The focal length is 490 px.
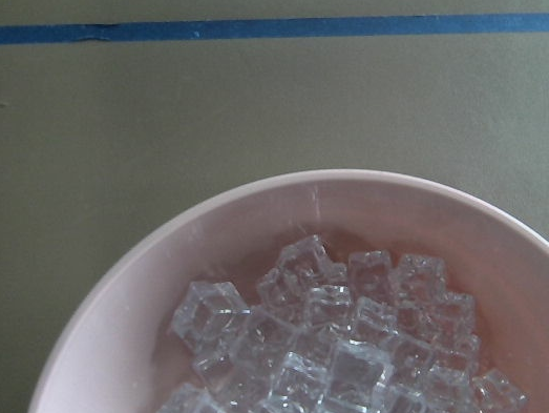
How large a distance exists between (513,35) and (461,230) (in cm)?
15.0

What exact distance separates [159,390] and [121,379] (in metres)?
0.03

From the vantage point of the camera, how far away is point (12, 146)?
26.3cm

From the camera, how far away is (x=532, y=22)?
0.851 feet

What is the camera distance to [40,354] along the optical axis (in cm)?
25.2

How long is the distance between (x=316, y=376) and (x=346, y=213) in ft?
0.23

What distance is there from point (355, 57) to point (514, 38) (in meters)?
0.09

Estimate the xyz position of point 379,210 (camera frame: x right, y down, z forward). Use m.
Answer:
(0.038, 0.002, 0.175)

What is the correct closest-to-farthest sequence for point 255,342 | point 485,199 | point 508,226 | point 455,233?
point 508,226
point 455,233
point 255,342
point 485,199

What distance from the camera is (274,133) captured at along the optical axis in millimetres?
259

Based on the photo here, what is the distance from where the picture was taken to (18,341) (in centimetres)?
25.3

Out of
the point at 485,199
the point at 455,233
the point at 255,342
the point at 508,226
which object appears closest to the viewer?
the point at 508,226

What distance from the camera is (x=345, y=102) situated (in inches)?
10.19

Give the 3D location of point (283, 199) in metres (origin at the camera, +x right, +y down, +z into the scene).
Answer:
(0.003, -0.002, 0.166)

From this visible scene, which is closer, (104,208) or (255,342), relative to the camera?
(255,342)

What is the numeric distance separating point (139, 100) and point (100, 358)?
14.2 cm

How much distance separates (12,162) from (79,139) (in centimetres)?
3.7

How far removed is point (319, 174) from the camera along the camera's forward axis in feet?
0.51

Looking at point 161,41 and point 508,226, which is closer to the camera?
point 508,226

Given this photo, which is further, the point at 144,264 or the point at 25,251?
the point at 25,251

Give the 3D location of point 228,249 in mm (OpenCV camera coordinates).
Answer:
(-18, 17, 192)

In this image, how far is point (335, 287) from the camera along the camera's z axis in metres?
0.21

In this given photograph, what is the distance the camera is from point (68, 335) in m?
0.15
